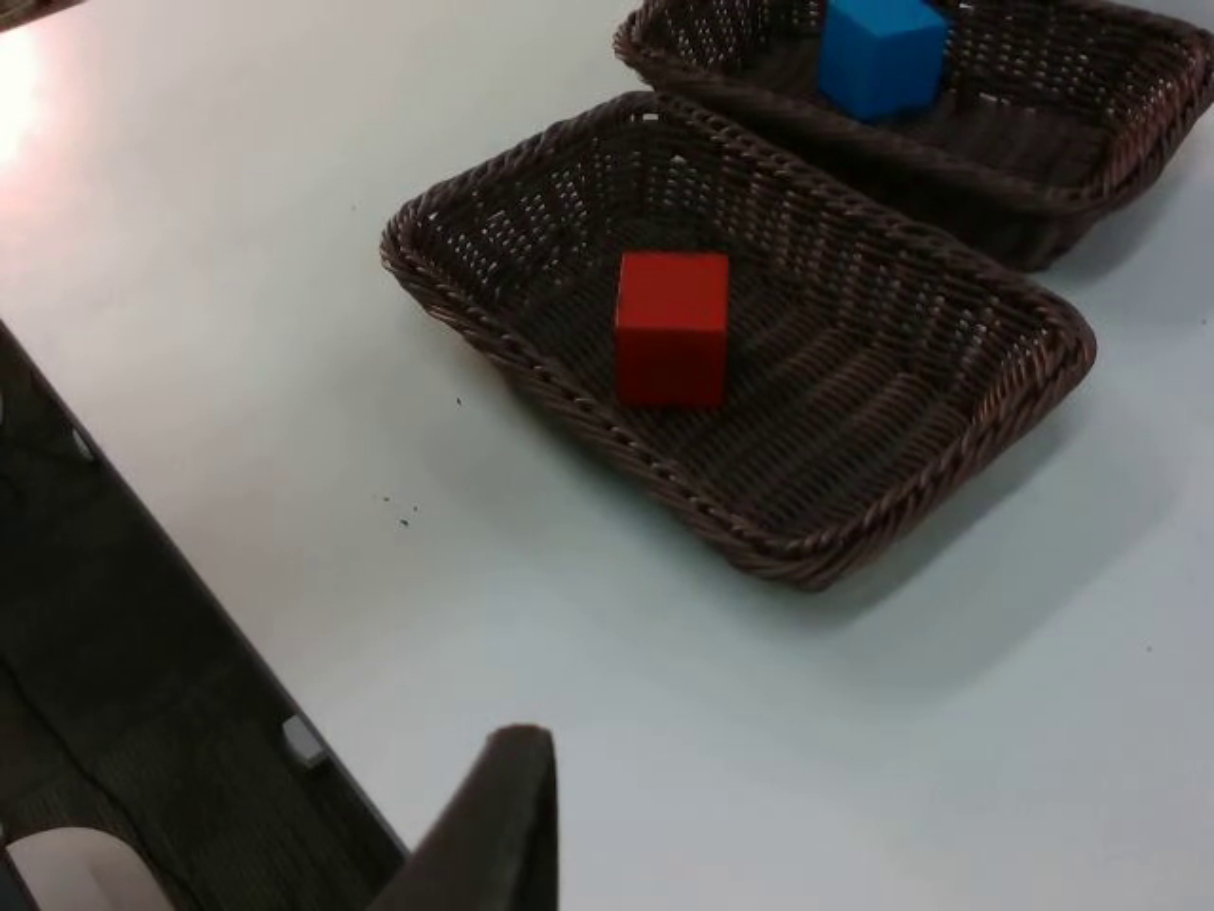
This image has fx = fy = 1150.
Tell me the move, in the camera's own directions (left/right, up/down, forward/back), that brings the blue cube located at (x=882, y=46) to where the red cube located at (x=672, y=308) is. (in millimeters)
left: 121 millimetres, down: 161 millimetres, back: 132 millimetres

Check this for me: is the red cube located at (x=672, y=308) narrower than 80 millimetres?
yes

